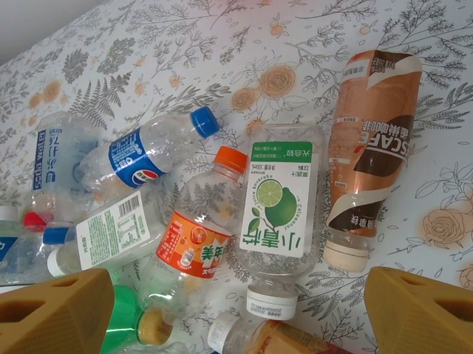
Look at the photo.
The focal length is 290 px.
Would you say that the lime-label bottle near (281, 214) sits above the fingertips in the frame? yes
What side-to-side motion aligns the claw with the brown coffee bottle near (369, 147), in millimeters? 92 millimetres right
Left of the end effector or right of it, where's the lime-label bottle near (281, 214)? right
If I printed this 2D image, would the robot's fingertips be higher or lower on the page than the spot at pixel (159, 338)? higher
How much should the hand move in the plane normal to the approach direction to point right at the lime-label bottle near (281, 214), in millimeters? 34 millimetres right, 58 millimetres down
